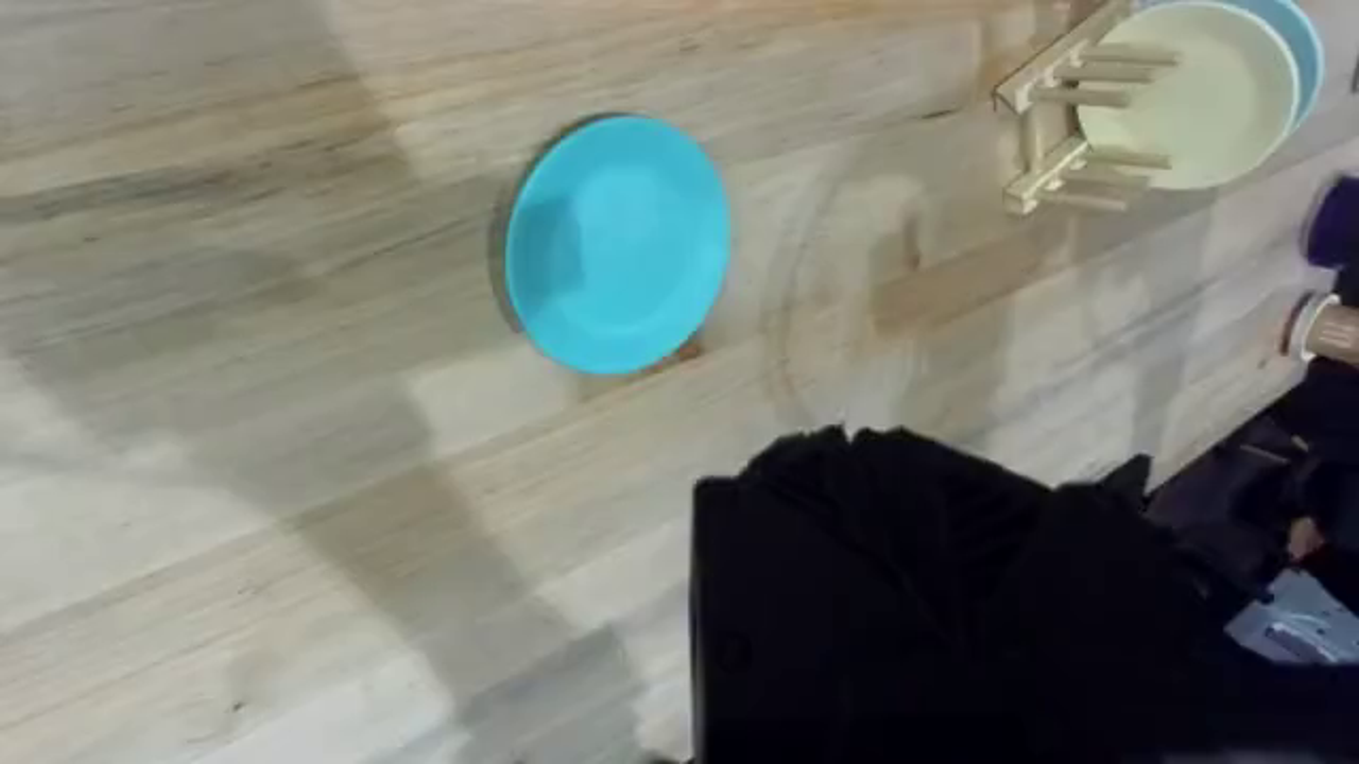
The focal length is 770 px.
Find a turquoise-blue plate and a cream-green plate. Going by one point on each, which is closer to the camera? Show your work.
Turquoise-blue plate: pixel (616, 240), depth ≈ 34.6 cm
Cream-green plate: pixel (1185, 94), depth ≈ 44.8 cm
Comparison: 34.6 < 44.8
Answer: turquoise-blue plate
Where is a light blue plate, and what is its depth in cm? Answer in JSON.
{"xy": [1289, 39], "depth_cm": 41.7}
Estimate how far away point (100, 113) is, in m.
0.235
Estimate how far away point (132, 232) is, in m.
0.249
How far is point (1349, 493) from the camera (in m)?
1.471
